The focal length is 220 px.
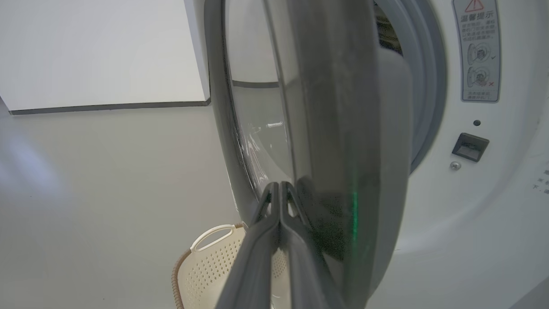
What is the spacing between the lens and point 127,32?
1.285 metres

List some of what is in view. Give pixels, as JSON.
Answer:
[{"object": "warning label", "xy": [476, 45]}]

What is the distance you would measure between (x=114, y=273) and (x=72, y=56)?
54.78 inches

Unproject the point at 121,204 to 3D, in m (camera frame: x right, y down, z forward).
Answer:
(-0.541, 0.178, 0.775)

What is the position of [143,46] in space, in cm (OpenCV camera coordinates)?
(-80.6, -66.7, 133.2)

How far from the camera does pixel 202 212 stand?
72.9 cm

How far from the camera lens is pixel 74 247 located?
2.071 feet

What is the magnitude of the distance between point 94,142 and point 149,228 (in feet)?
2.643

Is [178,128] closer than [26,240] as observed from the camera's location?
No

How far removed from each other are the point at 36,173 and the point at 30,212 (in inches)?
11.35

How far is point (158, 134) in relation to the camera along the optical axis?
121.8cm

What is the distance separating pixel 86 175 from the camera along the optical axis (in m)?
0.923

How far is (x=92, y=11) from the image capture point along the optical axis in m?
1.196

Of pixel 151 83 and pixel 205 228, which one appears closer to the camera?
pixel 205 228

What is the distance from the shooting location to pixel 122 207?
767 millimetres

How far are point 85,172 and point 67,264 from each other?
1.609 feet

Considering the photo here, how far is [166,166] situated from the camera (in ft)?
3.147

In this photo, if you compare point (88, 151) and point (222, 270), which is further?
point (88, 151)
